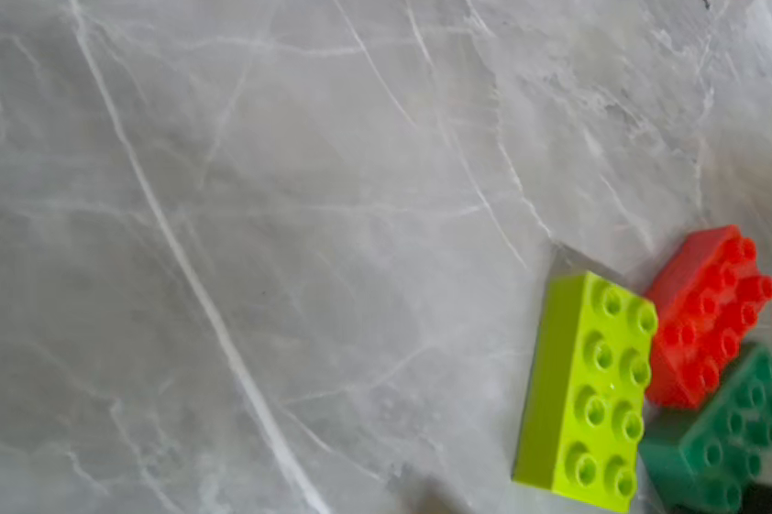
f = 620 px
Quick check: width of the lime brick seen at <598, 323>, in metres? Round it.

0.04 m

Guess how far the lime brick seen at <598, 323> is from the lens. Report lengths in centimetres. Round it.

19 cm

